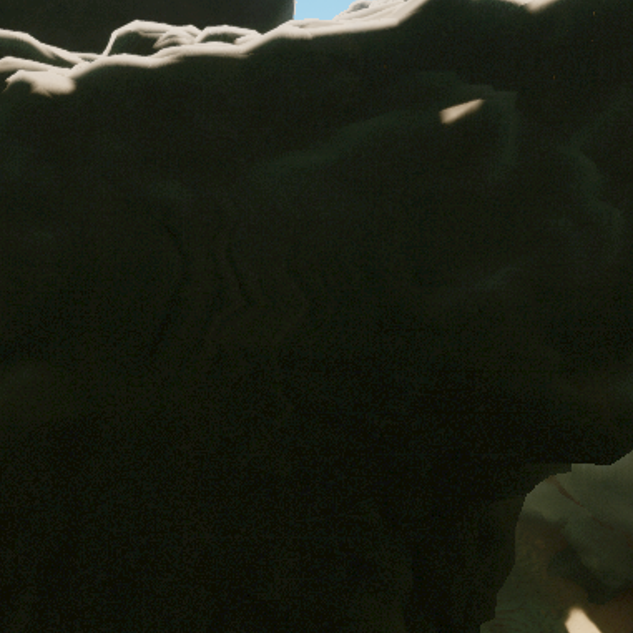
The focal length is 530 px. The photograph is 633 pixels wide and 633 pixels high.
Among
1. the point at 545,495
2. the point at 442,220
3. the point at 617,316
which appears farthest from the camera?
the point at 545,495

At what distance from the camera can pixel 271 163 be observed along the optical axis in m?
7.52

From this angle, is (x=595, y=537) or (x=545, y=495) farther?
(x=545, y=495)

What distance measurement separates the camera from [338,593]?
7.59 m

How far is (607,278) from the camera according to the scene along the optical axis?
7178mm

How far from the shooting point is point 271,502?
7.98m

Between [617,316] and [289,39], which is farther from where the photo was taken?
[289,39]

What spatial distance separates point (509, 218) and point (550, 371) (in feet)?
7.35

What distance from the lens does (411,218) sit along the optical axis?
6.70m

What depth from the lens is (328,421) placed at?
7.92m

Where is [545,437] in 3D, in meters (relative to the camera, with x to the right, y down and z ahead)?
(2.99, 1.52, 6.98)

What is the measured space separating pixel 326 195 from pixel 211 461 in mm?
4195

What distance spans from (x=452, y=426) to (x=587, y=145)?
484 centimetres

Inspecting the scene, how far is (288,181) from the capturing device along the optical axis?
737 cm

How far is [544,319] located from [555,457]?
184 cm

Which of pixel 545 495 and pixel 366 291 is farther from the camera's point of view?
pixel 545 495

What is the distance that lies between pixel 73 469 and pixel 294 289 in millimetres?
4034

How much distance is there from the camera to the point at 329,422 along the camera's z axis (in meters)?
7.93

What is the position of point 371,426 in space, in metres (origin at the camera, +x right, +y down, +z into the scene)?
(0.77, 1.42, 7.43)

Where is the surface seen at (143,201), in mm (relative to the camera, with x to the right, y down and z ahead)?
(-2833, -1948, 8841)

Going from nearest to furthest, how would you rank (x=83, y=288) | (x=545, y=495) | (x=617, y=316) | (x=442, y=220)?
(x=442, y=220) < (x=617, y=316) < (x=83, y=288) < (x=545, y=495)

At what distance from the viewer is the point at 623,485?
2264 cm

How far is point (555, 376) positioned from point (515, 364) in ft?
1.86
